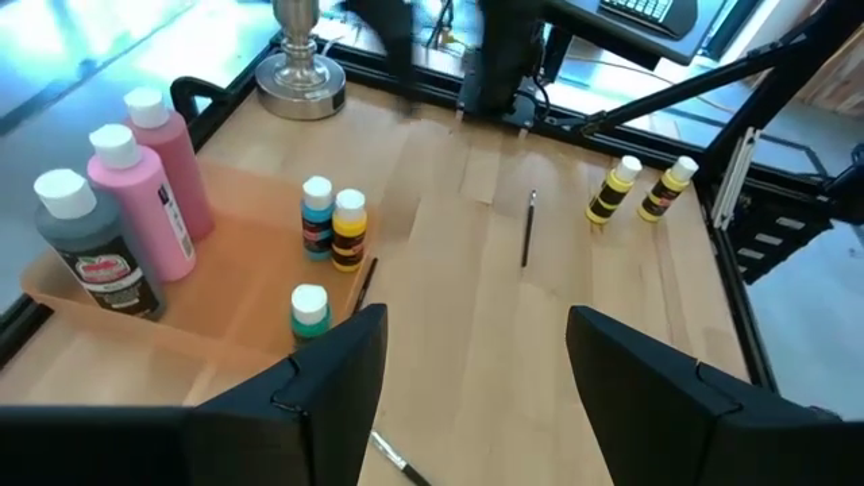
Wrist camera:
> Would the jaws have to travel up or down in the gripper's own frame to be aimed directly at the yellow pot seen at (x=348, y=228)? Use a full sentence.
In the gripper's own frame, the vertical direction toward the yellow pot seen at (x=348, y=228) is down.
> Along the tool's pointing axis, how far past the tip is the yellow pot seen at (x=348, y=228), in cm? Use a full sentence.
In the gripper's forward direction, the gap from the tips to the yellow pot seen at (x=348, y=228) measures 30.7 cm.
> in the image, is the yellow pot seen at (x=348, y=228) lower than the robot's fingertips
No.
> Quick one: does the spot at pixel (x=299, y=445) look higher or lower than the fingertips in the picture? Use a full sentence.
The spot at pixel (x=299, y=445) is lower in the picture.
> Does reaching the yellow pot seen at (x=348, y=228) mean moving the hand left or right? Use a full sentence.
To bring the tool in line with the yellow pot seen at (x=348, y=228), nudge it left.
